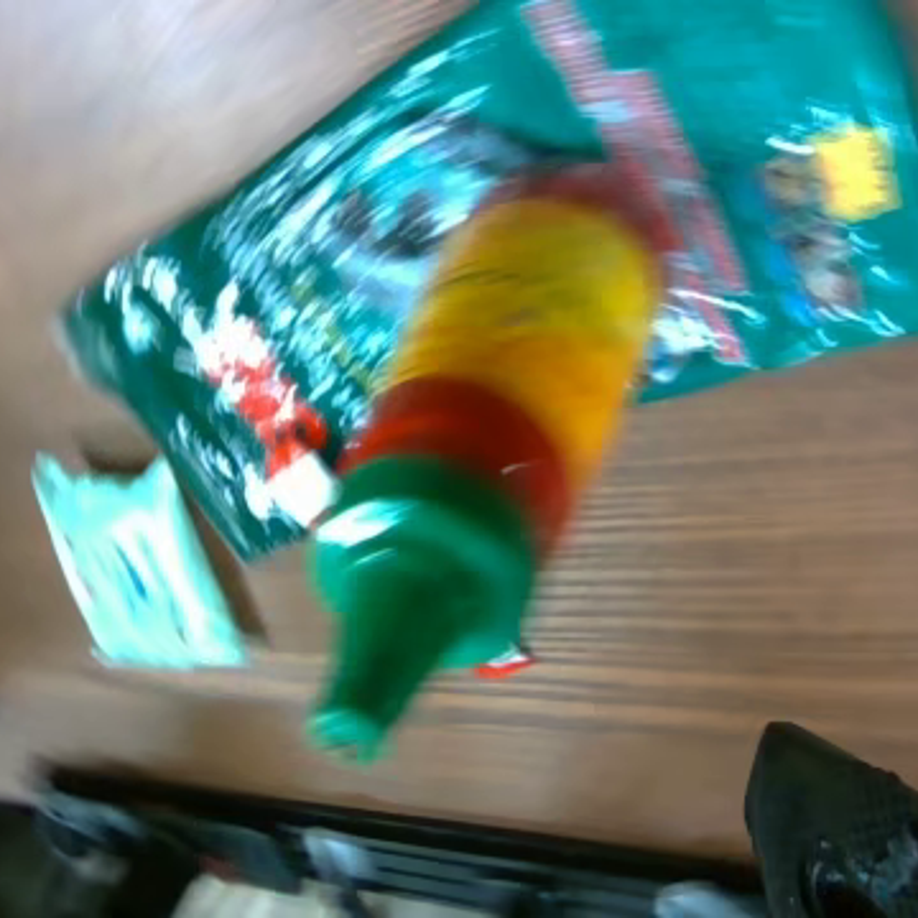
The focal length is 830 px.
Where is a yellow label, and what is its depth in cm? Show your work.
Pixel: (852, 149)
Edge pixels: (847, 129), (866, 219)
Apparent size = √((866 - 847)² + (219 - 129)²) = 92 px
Real size ≈ 2.3 cm
Depth = focal length × real size / apparent size = 830 × 2.3 / 92 = 20.7 cm
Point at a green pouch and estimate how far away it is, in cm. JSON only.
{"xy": [740, 98], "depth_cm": 20.3}
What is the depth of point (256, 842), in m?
0.518
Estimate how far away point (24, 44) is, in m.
0.292
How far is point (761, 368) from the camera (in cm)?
24.4
